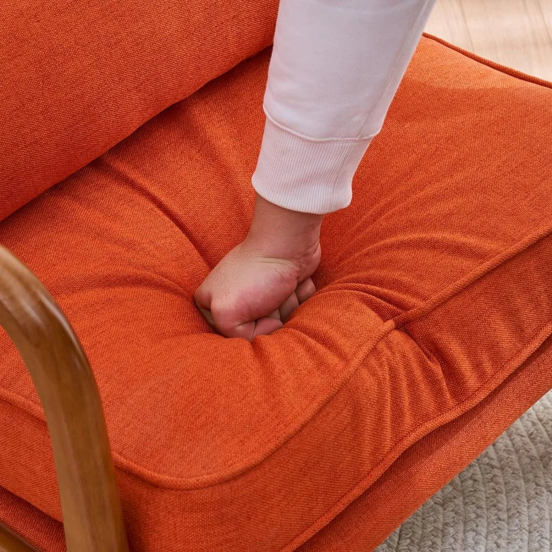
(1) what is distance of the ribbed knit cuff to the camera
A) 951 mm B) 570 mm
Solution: A
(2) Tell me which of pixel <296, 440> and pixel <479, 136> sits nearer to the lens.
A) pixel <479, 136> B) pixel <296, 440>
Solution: B
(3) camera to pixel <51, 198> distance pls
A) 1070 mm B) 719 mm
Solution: A
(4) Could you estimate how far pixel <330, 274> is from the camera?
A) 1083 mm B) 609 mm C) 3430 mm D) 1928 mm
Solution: A
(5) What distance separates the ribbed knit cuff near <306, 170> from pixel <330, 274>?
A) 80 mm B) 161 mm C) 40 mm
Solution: B
